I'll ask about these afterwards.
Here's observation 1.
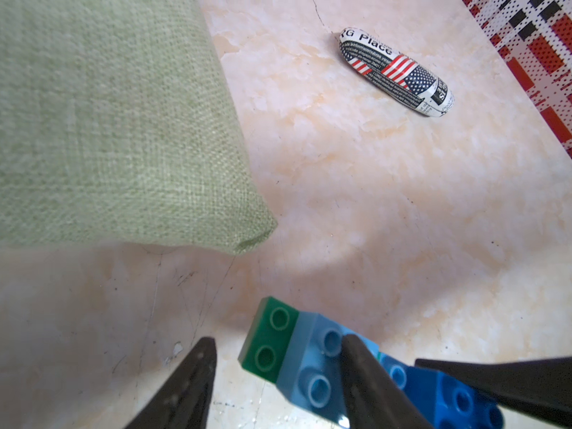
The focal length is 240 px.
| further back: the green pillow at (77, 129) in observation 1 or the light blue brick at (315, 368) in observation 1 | the light blue brick |
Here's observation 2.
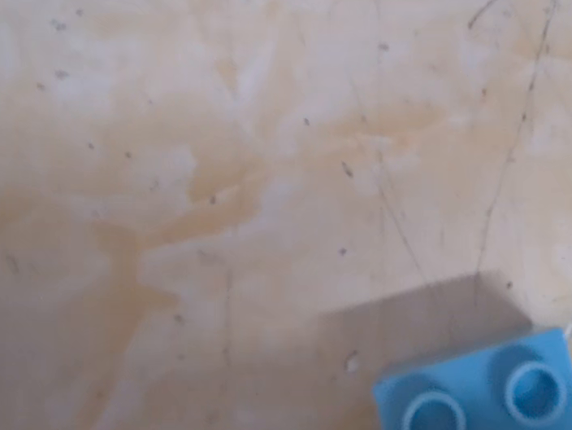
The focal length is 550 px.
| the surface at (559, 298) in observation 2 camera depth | 9.5cm |
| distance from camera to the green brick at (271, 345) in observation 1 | 10.7cm |
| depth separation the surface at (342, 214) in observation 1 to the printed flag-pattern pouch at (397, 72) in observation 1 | 4.7cm |
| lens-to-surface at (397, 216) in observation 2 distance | 10.4cm |
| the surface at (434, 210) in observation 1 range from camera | 27.5cm |
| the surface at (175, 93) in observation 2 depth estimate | 11.6cm |
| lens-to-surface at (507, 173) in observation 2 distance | 10.1cm |
